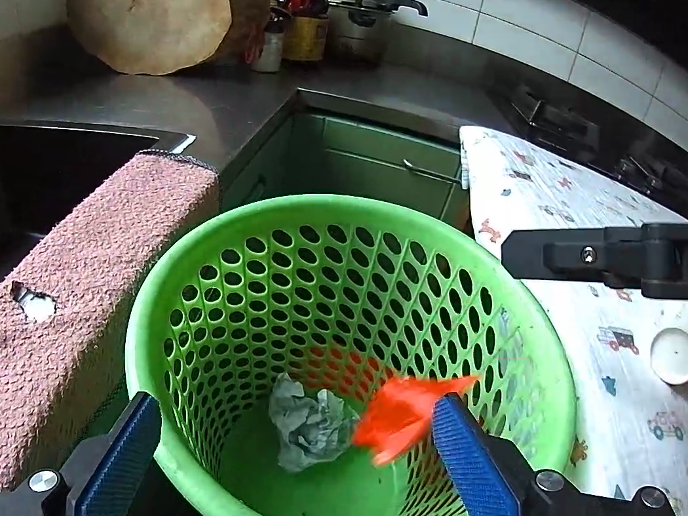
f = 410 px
Question: Give your best guess for how wide the crumpled grey-white paper ball is. Report lengths in mm.
Answer: 88

Question: Which of the orange-red snack wrapper and the pink towel is at the front, depth-wise?
Answer: pink towel

Question: Which one's nearer, the green perforated basket or the crumpled grey-white paper ball?
Answer: green perforated basket

Question: How far is the crumpled grey-white paper ball @ (310, 431) away from the green perforated basket @ (543, 326), in mm?
Answer: 238

